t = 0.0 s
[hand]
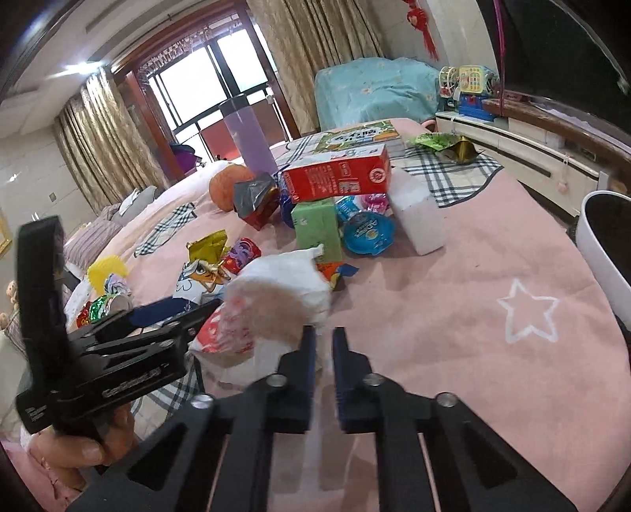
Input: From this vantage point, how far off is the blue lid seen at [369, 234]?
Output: 20.1 centimetres or so.
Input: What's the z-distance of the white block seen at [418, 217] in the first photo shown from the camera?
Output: About 16.2 centimetres from the camera.
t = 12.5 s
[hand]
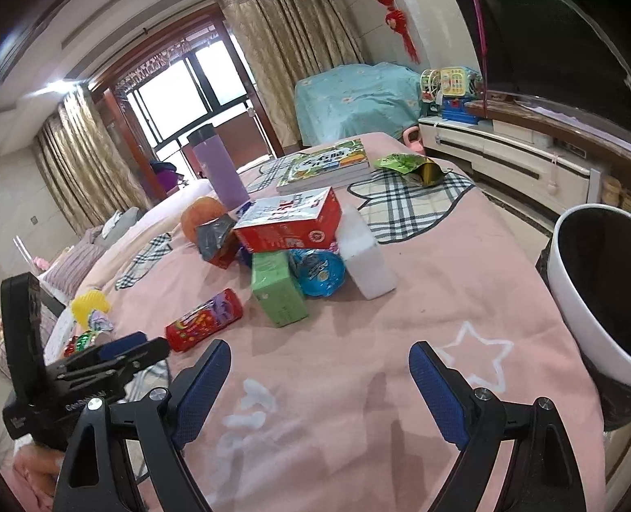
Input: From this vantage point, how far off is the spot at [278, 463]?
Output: I'd say 11.3 centimetres.
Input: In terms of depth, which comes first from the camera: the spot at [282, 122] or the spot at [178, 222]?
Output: The spot at [178, 222] is closer to the camera.
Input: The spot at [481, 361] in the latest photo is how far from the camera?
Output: Roughly 12.1 centimetres.
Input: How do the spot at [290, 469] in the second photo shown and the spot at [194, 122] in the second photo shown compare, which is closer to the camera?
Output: The spot at [290, 469] in the second photo shown, I think.
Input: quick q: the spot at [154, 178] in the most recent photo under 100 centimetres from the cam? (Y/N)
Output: N
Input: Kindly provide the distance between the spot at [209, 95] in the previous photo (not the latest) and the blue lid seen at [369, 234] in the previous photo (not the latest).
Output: Looks like 406.7 centimetres.
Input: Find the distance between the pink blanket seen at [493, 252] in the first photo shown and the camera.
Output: That's 15.9 centimetres.
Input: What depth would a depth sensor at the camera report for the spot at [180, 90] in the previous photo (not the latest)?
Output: Its depth is about 249.9 centimetres.
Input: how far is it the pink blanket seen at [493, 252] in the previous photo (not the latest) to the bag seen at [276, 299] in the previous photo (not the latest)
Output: approx 16.7 centimetres
